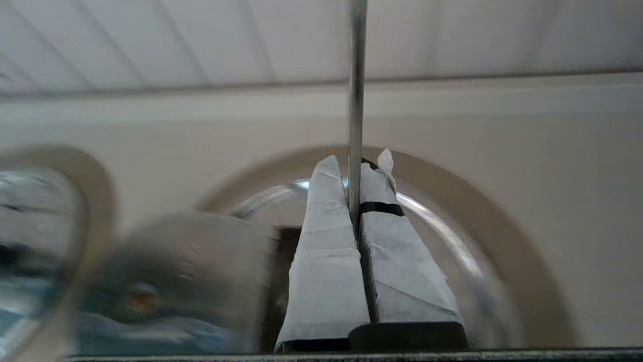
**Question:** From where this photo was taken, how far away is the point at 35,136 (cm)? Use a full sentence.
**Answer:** The distance from the camera to the point at 35,136 is 41.0 centimeters.

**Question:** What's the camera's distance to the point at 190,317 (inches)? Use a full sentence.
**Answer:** Measured from the camera, the point at 190,317 is 8.6 inches away.

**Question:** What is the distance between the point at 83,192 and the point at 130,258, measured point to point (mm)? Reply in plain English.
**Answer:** Straight-line distance, the point at 83,192 to the point at 130,258: 175 millimeters.

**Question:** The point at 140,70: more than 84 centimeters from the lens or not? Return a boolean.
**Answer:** False

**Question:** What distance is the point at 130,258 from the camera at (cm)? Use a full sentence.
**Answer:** In this image, the depth of the point at 130,258 is roughly 23.1 centimeters.

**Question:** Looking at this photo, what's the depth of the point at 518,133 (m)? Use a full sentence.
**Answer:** Seen from the camera, the point at 518,133 lies at a depth of 0.284 meters.

